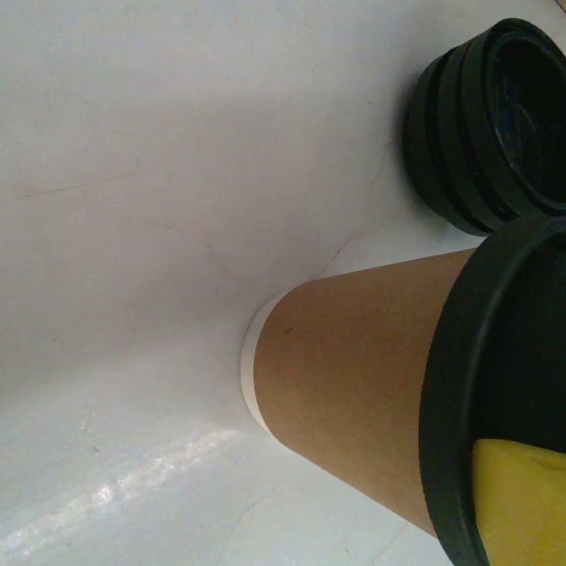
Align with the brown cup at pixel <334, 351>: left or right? right
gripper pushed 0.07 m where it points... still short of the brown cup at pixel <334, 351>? no
